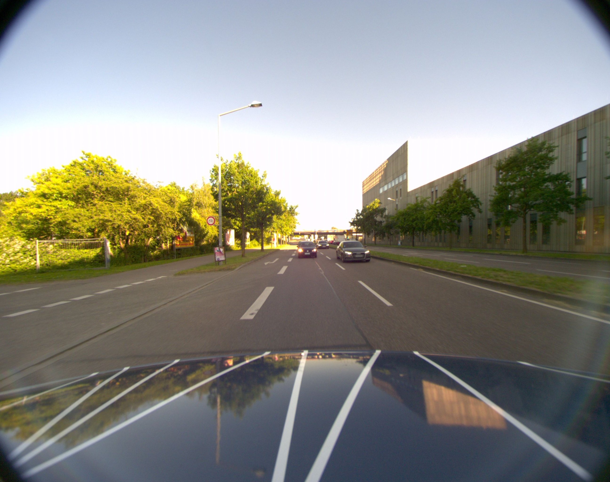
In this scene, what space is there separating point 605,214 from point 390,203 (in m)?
47.5

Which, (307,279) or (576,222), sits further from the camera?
(576,222)

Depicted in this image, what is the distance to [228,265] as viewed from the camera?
1433 cm

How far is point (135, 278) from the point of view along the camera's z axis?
34.0ft

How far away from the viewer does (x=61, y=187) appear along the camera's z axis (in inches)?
577

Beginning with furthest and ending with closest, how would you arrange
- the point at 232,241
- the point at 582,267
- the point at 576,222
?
1. the point at 232,241
2. the point at 576,222
3. the point at 582,267

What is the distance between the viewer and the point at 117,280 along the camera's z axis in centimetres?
971

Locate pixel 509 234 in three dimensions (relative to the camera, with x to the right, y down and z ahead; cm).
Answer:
(2718, -117, 2861)

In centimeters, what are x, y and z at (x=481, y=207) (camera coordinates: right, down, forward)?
(2341, -479, 2864)

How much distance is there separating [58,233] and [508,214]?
38.5m

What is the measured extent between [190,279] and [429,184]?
50.3 metres

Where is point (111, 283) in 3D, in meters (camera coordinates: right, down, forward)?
(-8.39, 1.71, 9.23)

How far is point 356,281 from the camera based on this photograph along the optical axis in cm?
834

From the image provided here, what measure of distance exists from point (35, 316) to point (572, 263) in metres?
24.3

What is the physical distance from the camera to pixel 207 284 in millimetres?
8752

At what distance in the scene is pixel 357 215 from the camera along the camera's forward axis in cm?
6989

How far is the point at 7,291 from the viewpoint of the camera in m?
8.00

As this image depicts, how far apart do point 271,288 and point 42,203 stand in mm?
17858

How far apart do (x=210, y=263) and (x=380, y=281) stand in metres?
12.7

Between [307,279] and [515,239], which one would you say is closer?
[307,279]

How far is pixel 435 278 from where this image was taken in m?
8.25

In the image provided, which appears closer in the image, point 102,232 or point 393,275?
point 393,275

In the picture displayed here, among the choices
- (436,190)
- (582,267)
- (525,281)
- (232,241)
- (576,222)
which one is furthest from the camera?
(436,190)
